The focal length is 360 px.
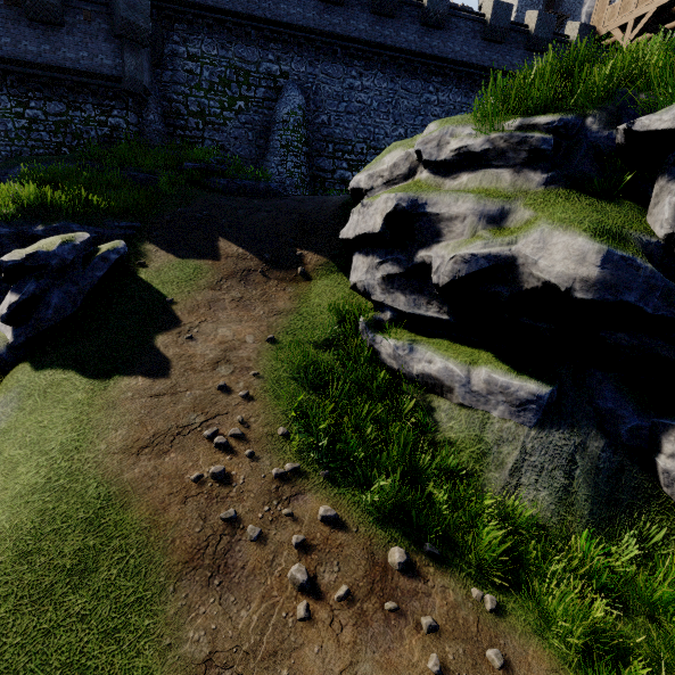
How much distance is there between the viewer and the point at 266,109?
70.0ft

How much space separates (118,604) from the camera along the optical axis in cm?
454

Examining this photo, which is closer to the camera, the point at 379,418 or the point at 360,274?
the point at 379,418

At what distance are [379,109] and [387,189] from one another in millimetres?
16862

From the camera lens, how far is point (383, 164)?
9.32m

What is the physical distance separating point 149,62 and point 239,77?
458 cm

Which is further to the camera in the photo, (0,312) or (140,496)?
(0,312)

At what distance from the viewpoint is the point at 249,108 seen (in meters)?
21.1

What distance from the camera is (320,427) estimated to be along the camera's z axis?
23.4 ft

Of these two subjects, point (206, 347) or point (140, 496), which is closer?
point (140, 496)

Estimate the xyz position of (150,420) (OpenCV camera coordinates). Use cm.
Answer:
(-354, 158, 687)

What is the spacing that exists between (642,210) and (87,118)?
22.3m

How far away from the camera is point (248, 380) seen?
27.3 feet

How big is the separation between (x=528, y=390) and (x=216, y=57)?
76.9 ft

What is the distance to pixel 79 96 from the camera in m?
17.2

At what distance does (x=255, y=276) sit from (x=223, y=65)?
15.7 metres

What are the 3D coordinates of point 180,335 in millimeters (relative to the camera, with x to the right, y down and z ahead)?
(-3963, -54, 9135)

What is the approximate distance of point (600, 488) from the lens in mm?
6451

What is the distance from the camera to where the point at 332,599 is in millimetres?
5074

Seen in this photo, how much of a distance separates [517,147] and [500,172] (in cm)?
49

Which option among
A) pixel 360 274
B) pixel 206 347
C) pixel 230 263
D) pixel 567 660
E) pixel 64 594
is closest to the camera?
pixel 64 594

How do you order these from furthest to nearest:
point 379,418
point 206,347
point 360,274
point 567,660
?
point 360,274 > point 206,347 > point 379,418 > point 567,660

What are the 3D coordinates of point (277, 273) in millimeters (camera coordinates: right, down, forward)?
(-2115, -2224, 12708)
